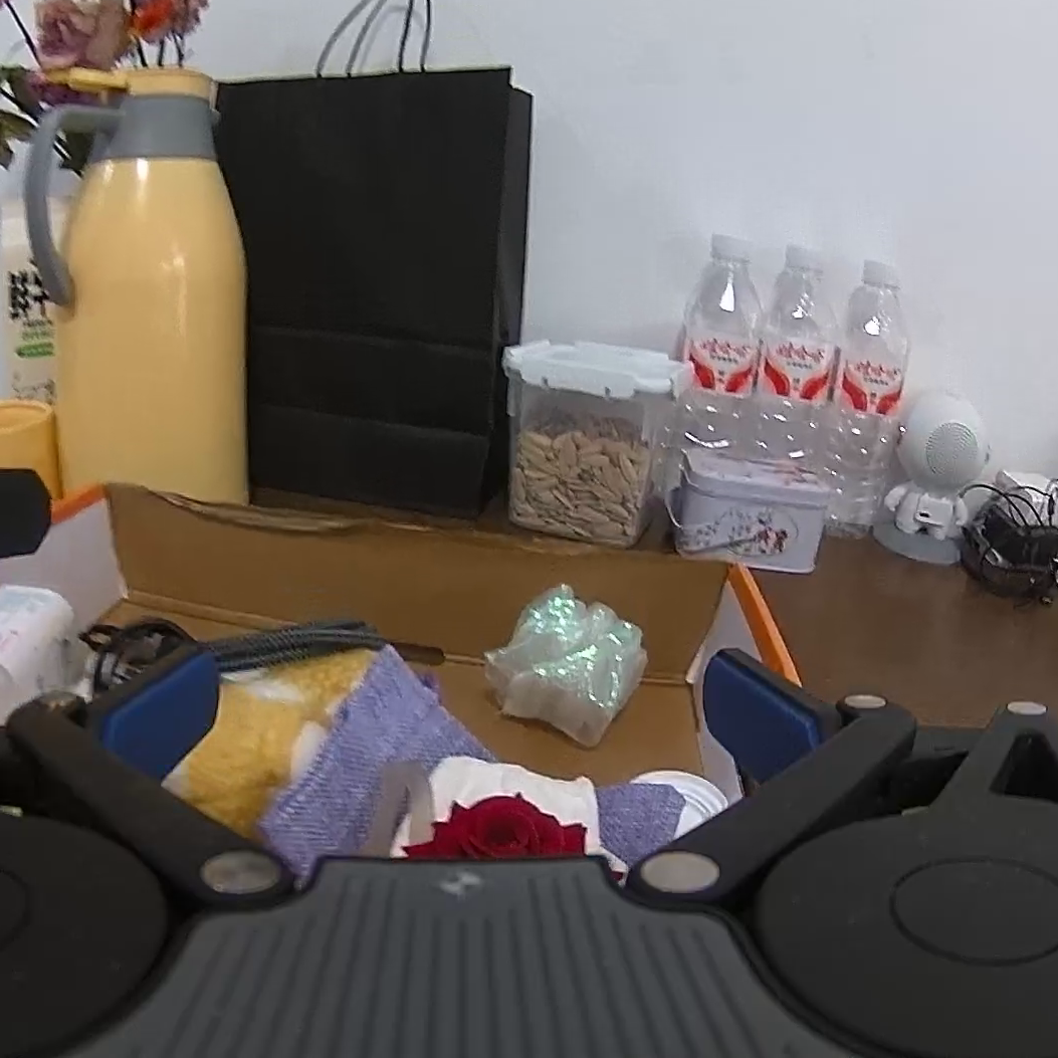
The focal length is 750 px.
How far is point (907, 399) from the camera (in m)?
0.55
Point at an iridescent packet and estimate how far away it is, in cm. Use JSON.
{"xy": [569, 657], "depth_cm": 29.1}
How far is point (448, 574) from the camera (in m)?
0.35
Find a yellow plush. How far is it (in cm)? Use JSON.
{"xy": [262, 717], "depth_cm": 22.0}
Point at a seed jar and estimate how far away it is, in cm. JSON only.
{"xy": [584, 446], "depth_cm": 50.4}
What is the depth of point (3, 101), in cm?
52.1
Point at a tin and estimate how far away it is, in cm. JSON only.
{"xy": [750, 516], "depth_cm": 48.9}
